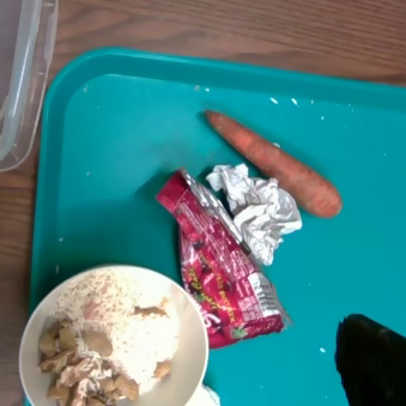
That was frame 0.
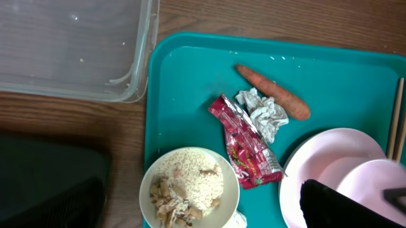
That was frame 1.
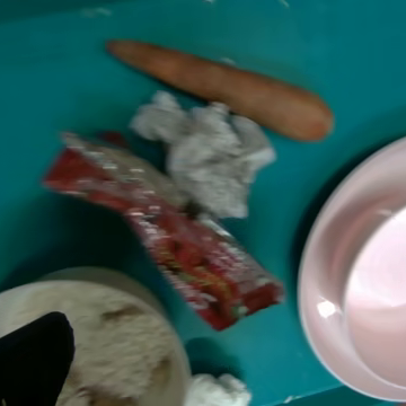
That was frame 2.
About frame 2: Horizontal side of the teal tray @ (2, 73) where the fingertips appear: right
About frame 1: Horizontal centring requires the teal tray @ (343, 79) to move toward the left.
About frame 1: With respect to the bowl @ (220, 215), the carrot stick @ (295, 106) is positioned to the right in the frame.
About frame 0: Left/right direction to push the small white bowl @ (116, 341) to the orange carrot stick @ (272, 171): right.
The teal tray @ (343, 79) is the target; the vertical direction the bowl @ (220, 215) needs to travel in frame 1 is up.
